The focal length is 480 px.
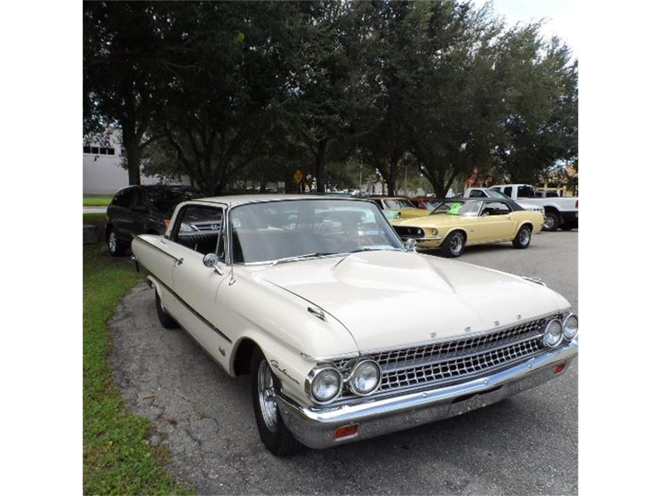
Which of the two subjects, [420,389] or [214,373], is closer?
[420,389]

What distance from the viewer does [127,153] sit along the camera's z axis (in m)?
16.3

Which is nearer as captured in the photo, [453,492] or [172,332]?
[453,492]

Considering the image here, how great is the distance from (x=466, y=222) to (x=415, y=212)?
2916 mm

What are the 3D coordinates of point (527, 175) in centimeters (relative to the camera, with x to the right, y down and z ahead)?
(1245, -455, 3005)

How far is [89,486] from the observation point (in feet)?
8.60

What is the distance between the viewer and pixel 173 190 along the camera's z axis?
10039mm

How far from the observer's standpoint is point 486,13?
2122 centimetres

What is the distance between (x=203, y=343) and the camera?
3.79m

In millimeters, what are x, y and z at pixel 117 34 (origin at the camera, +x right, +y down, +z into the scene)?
(-4355, -4355, 9719)

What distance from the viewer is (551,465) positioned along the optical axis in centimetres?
280

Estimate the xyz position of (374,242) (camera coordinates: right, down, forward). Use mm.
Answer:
(383, -52, 4129)

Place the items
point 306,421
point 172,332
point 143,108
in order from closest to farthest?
point 306,421 → point 172,332 → point 143,108

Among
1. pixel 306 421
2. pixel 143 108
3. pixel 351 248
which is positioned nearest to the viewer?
pixel 306 421

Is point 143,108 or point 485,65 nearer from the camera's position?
point 143,108

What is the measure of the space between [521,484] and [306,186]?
5009 centimetres

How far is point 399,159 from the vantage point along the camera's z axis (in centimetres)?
3106

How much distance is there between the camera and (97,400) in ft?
12.0

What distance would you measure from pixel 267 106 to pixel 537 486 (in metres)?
13.0

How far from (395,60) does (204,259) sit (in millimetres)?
16040

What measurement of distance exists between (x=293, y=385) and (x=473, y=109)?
68.6ft

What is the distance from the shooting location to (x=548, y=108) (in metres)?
23.8

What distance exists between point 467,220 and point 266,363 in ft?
30.3
